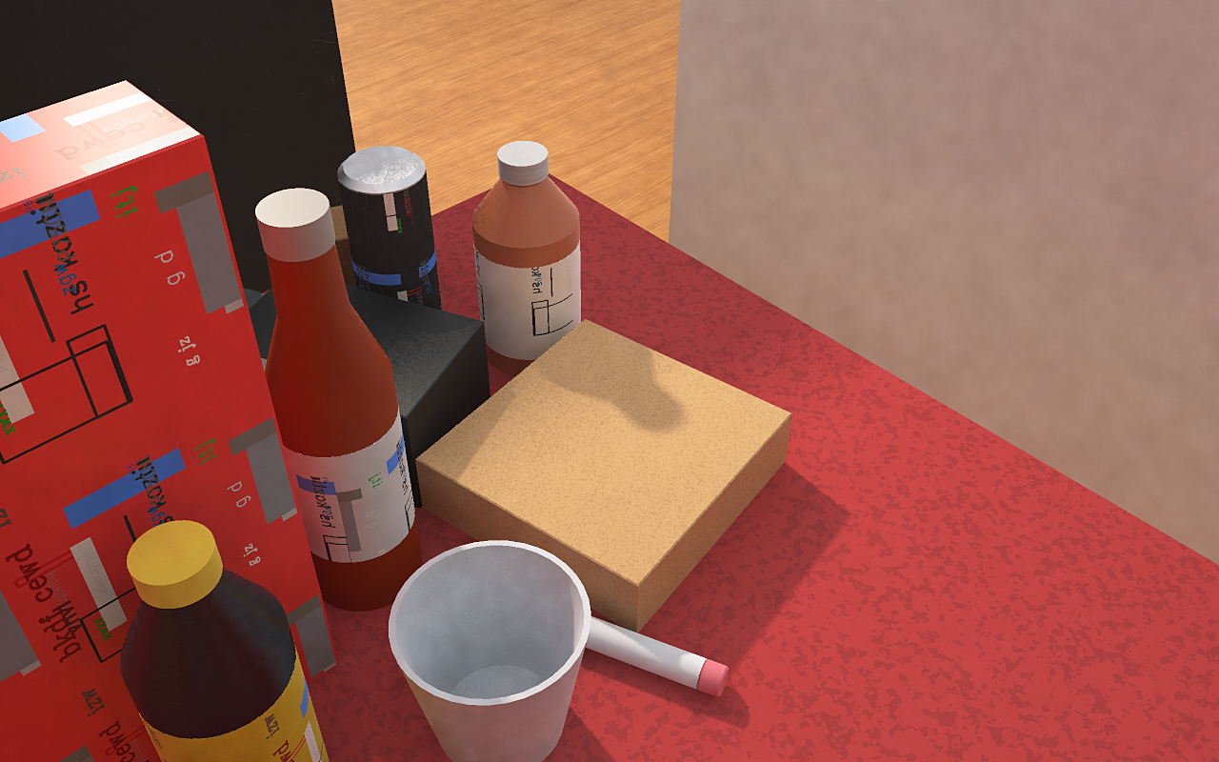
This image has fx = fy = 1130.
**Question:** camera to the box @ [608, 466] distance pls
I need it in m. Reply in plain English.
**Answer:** About 0.621 m.

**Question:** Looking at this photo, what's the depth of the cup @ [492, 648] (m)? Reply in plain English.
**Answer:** It's about 0.560 m away.

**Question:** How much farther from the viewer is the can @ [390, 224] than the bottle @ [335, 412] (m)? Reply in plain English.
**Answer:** It's 0.174 m farther away.

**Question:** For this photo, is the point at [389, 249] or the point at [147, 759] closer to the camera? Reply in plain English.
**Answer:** That would be the point at [147, 759].

